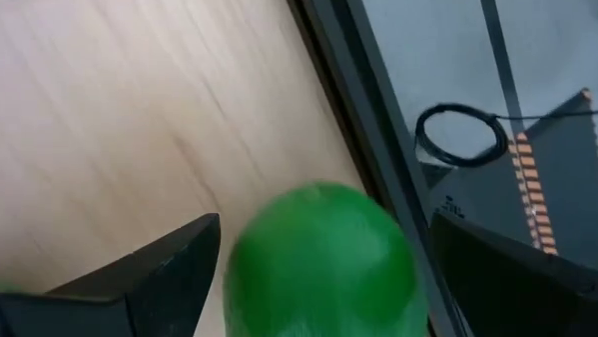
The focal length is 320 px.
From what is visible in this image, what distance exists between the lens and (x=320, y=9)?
4.69 inches

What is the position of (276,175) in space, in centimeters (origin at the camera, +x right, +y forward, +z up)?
(-1.0, 13.9, -0.3)

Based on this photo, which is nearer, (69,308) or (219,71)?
(69,308)

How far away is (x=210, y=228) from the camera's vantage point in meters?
0.095

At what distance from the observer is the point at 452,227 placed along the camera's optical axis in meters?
0.094

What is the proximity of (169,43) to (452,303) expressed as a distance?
0.174 m

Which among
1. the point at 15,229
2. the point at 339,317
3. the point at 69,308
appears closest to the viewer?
the point at 69,308

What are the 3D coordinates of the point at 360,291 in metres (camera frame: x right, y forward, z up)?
(0.015, 0.080, -0.031)

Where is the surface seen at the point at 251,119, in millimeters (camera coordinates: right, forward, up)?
(-20, 132, 20)

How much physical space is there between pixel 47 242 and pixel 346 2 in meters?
0.139

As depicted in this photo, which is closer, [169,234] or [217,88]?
[169,234]

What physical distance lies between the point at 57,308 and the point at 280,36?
4.62 inches

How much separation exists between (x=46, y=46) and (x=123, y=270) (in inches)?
3.42

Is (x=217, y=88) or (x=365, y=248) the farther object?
(x=217, y=88)

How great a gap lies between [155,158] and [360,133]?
0.082 meters

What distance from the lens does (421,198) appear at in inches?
5.77

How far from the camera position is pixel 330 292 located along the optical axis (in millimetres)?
80

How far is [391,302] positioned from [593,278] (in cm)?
4.1

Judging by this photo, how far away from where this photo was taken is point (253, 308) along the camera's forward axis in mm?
84

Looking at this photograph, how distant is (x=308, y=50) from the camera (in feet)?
0.444

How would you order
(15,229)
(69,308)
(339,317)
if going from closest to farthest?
1. (69,308)
2. (339,317)
3. (15,229)

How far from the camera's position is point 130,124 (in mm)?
116

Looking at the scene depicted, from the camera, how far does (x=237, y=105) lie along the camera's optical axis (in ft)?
0.423
